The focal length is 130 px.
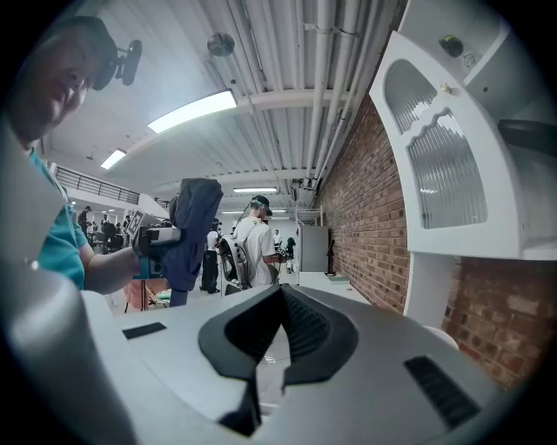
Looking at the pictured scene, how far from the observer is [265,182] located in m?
3.30

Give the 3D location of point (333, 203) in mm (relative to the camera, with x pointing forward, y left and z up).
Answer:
(2084, -889, 326)

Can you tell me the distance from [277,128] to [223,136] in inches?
35.20

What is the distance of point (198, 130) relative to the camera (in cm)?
159.5

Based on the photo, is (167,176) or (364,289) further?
(167,176)

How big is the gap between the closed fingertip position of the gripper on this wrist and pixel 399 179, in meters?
0.94

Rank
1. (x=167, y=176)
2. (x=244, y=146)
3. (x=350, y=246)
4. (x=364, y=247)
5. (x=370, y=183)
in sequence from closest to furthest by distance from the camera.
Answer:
(x=370, y=183), (x=364, y=247), (x=350, y=246), (x=244, y=146), (x=167, y=176)

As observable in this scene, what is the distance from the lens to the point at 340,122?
1091 millimetres

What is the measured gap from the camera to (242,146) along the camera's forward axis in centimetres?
210.7

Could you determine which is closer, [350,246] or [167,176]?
[350,246]

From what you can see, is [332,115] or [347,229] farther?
[347,229]

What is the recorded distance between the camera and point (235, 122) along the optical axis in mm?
1535

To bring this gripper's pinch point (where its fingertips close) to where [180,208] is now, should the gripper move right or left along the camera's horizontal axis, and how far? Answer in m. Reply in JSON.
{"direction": "left", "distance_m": 0.185}

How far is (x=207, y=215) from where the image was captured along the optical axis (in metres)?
0.24

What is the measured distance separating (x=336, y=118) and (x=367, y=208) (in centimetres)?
97.4

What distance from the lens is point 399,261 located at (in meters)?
0.63

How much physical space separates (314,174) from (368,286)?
6.670 feet

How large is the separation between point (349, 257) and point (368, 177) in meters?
0.94

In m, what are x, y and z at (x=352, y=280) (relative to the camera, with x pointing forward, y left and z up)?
(1.316, -0.813, -0.648)

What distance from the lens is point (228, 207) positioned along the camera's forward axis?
4027mm

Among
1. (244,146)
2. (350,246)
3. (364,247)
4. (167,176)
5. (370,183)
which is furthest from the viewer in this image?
(167,176)

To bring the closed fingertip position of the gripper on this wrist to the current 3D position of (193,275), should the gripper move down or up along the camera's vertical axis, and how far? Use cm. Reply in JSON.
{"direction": "down", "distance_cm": 4.5}

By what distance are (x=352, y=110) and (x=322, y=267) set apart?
89.08 inches

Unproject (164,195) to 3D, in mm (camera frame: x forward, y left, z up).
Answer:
(3788, 4210, 1026)

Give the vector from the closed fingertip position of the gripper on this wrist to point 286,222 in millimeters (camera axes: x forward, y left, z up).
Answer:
(3997, -208, 93)

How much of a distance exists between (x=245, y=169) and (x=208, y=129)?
4.619 ft

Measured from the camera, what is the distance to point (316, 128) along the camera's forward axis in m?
1.23
